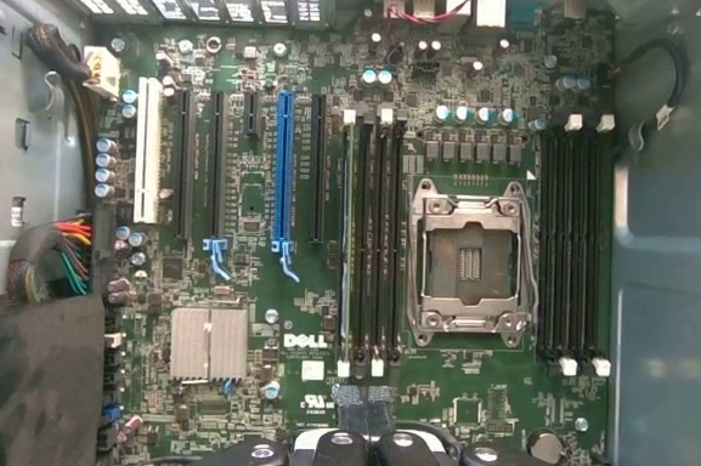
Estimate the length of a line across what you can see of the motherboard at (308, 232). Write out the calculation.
Actual span ≈ 26.5 cm
Opposite edges: (118, 230), (545, 236)
Span in the image = √((545 - 118)² + (236 - 230)²) = 427 px
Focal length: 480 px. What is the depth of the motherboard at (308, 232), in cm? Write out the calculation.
Depth = focal length × actual span / span in the image = 480 × 26.5 / 427 = 29.8 cm
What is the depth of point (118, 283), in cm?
28.8
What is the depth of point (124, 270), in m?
0.29
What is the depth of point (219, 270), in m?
0.28
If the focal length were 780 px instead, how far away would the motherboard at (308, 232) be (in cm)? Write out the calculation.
Depth = focal length × actual span / span in the image = 780 × 26.5 / 427 = 48.4 cm
